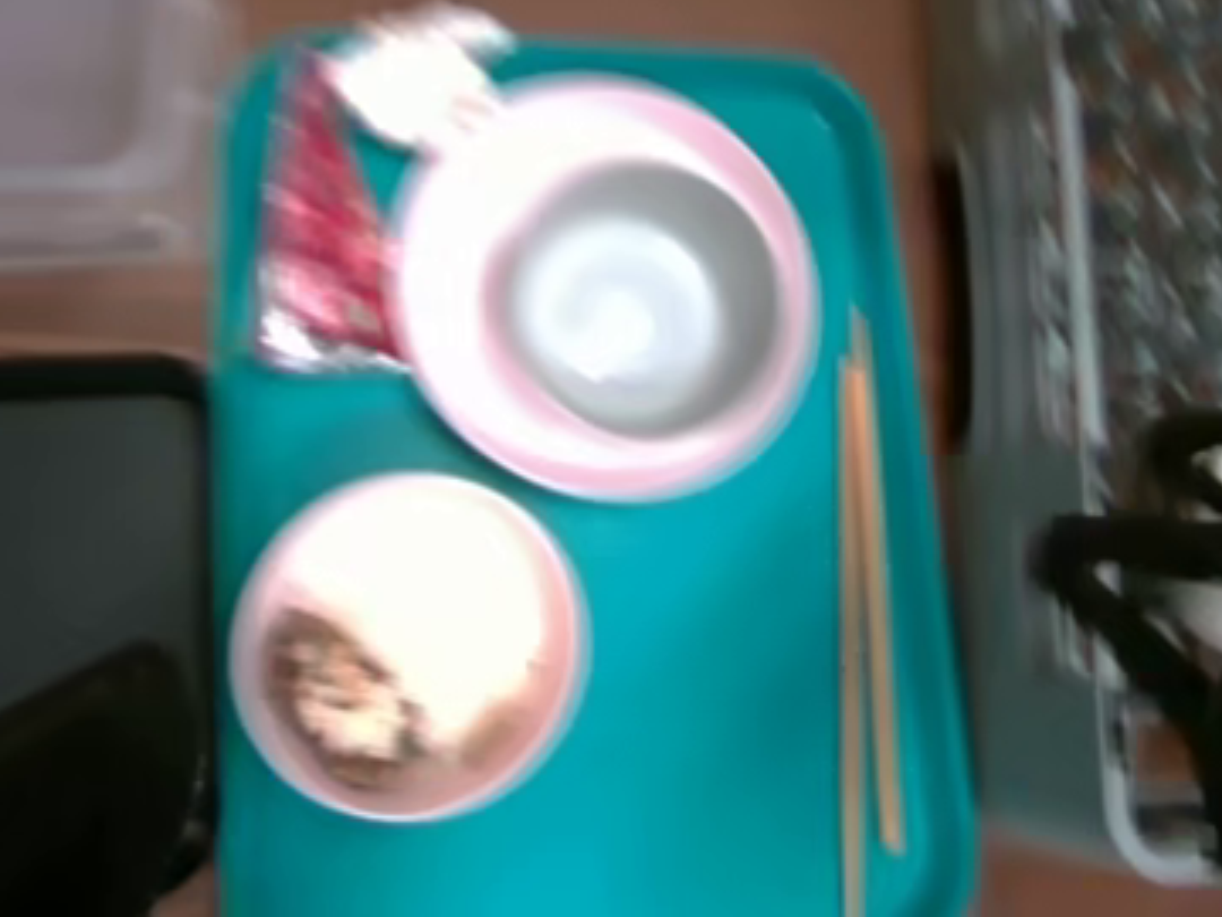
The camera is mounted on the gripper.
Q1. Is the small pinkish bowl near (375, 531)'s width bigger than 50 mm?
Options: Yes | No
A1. Yes

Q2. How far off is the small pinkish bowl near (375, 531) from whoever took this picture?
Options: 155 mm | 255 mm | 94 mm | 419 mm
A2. 419 mm

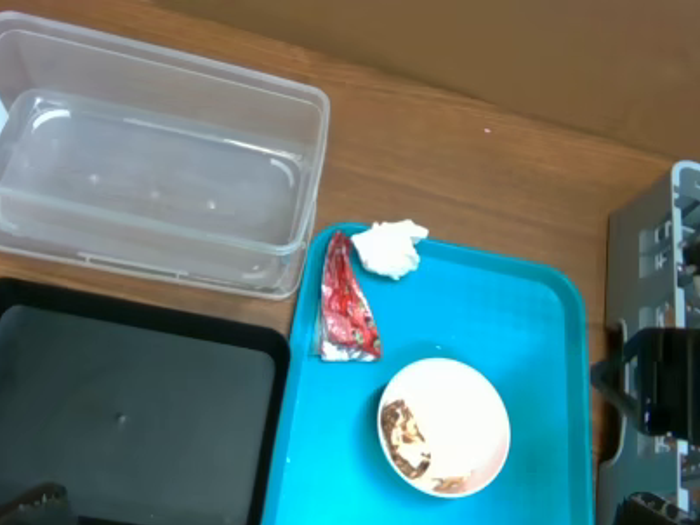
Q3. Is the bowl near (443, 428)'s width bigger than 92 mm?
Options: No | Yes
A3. Yes

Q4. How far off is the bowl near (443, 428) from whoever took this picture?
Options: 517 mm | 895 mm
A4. 517 mm

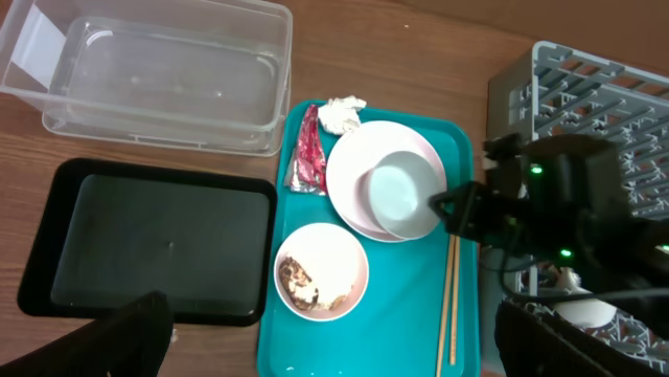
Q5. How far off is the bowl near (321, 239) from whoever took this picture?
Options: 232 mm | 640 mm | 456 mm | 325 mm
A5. 456 mm

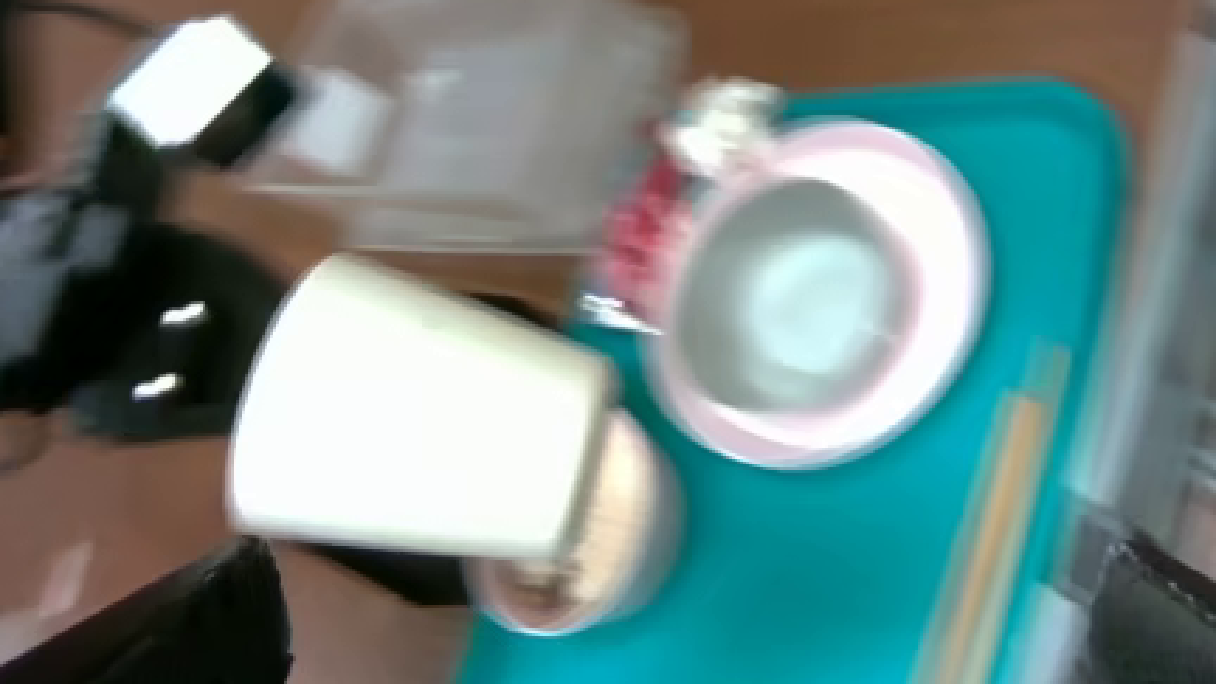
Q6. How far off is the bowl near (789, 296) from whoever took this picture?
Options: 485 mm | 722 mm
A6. 485 mm

